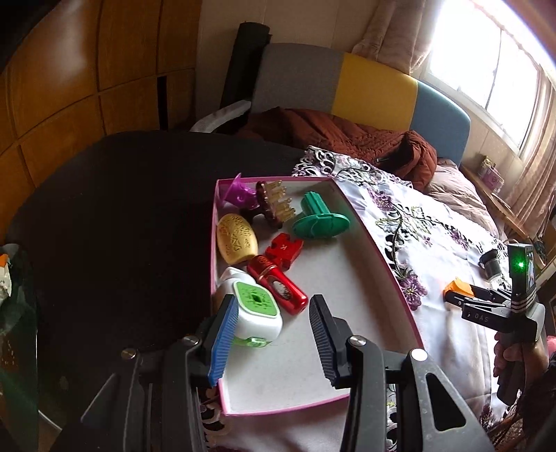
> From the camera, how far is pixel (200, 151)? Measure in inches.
It's roughly 16.7 in from the lens.
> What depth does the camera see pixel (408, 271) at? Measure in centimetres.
Pixel (408, 271) sits about 26.3 cm away.
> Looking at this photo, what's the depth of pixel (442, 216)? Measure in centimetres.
Depth: 40.0 cm.
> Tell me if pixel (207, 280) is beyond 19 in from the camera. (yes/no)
No.
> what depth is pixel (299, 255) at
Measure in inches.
Around 10.1 in.
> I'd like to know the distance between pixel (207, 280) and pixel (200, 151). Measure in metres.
Just about 0.329 m.
